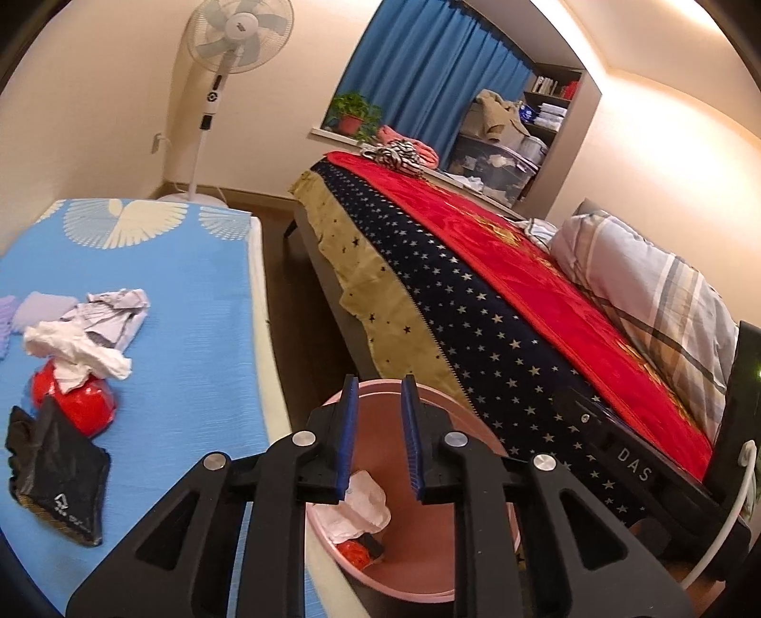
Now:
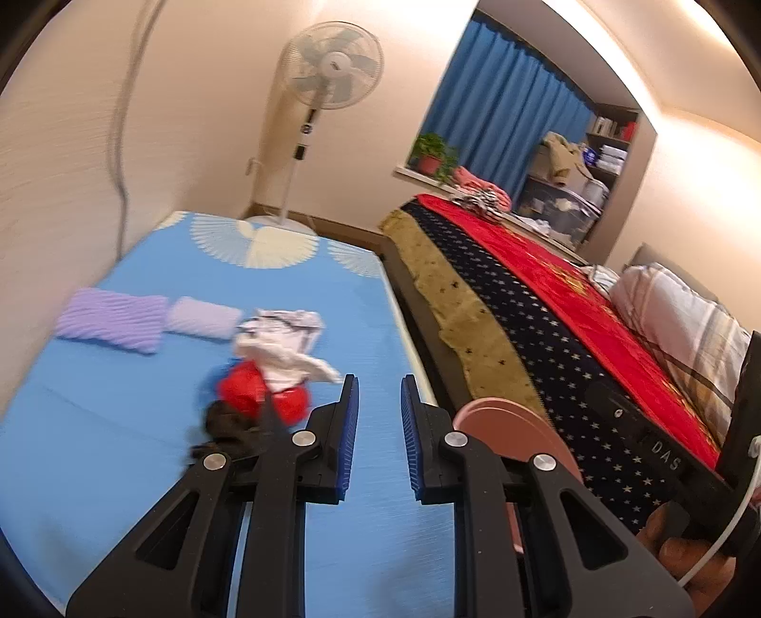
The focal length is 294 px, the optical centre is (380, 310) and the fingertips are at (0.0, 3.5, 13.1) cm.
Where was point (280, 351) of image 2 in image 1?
[60, 342]
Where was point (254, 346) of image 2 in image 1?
[34, 339]
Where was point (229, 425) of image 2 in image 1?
[20, 436]
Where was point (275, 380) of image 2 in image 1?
[63, 379]
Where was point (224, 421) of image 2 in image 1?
[16, 431]
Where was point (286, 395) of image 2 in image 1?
[77, 396]
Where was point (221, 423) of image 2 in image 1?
[13, 433]
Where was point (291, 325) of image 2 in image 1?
[113, 308]
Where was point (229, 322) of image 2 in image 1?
[58, 313]
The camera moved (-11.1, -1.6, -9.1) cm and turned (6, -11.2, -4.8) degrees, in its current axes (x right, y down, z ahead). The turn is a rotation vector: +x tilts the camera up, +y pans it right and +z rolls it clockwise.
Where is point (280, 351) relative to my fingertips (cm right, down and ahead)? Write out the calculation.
Match in image 1: (60, 342)
Lens distortion: too large to triangulate
Depth by eye: about 23.4 cm
Right of the camera: about -8.3 cm
Down from the camera: about 3.4 cm
Offset = (right, down, depth) - fingertips = (-8.3, 3.4, 23.4) - (0.0, 3.5, 13.1) = (-8.3, -0.1, 10.3) cm
If I closed now, would that point be between the fingertips? no
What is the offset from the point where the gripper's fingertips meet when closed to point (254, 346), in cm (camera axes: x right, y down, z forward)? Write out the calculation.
Match in image 1: (34, 339)
Lens distortion: too large to triangulate
Depth by eye: about 21.9 cm
Right of the camera: about -10.1 cm
Down from the camera: about 2.8 cm
Offset = (right, down, depth) - fingertips = (-10.1, 2.8, 21.9) - (0.0, 3.5, 13.1) = (-10.1, -0.7, 8.8) cm
If I closed now, would that point be between the fingertips? no
